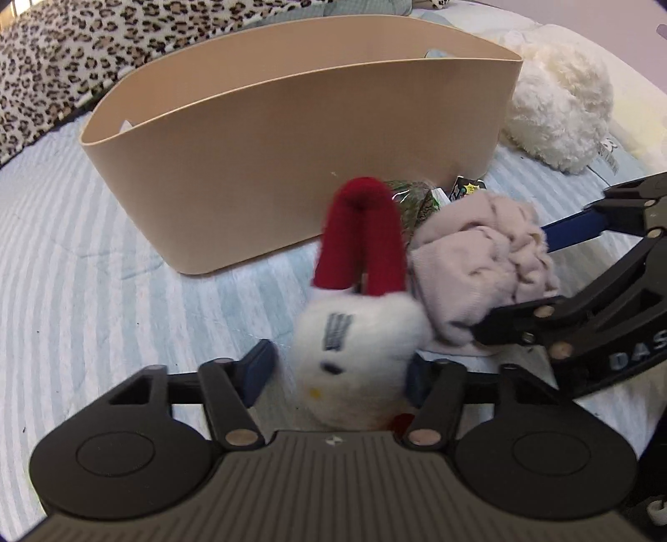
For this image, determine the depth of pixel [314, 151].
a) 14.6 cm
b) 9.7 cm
a)
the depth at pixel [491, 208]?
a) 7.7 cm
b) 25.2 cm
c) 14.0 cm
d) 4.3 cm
c)
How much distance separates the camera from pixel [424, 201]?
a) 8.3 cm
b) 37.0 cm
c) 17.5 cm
c)
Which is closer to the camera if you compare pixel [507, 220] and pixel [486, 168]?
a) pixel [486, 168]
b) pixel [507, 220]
b)
